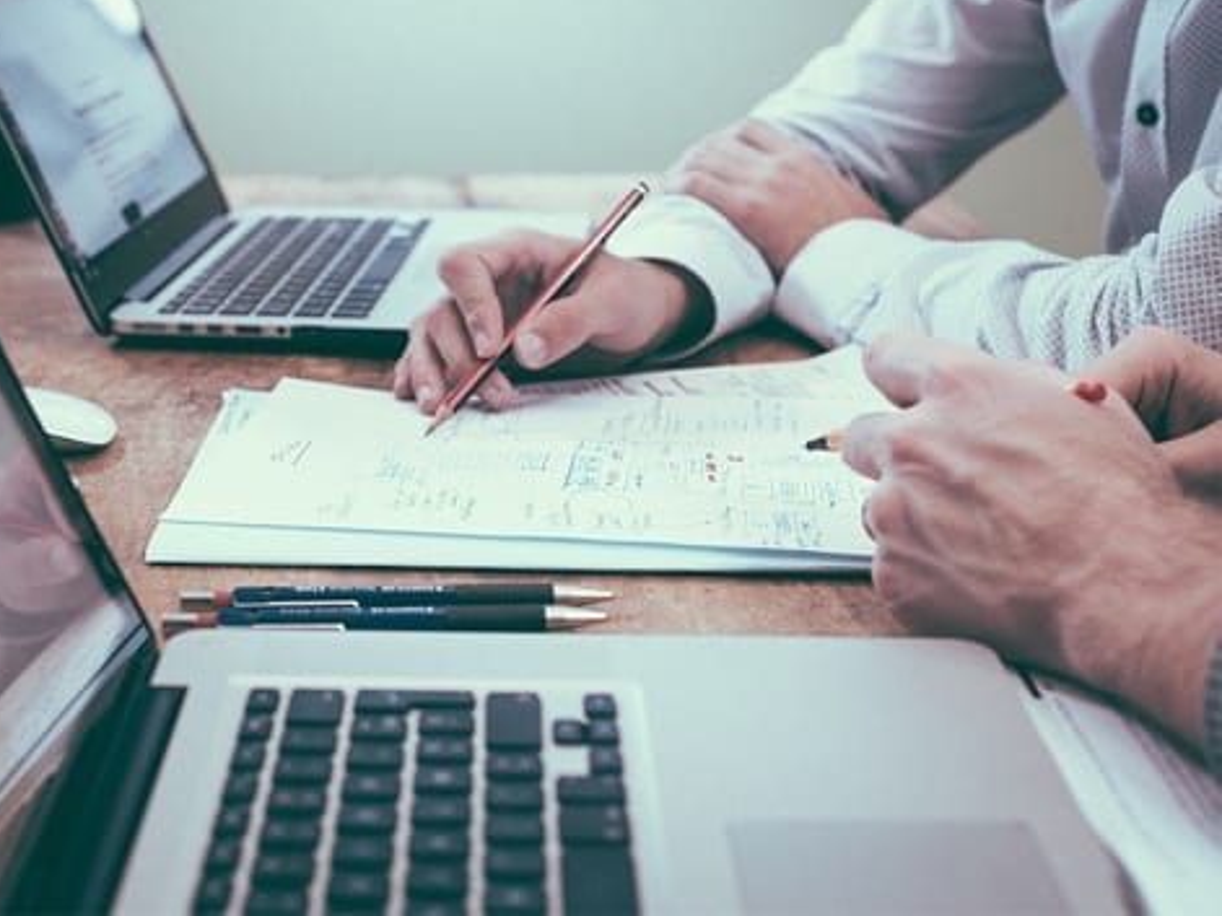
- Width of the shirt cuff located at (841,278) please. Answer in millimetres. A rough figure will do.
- 65 mm
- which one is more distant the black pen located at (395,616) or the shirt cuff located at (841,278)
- the shirt cuff
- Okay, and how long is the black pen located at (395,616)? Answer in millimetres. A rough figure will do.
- 141 mm
